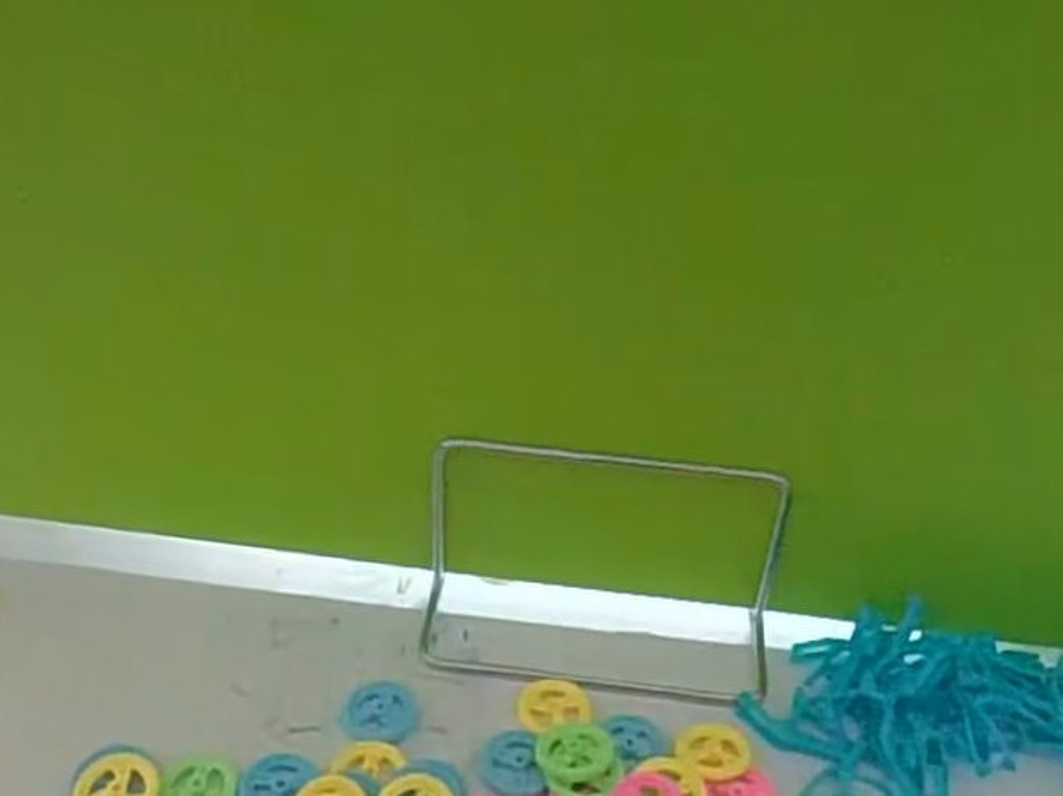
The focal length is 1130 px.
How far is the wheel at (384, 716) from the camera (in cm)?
45.5
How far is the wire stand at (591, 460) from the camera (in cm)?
46.9
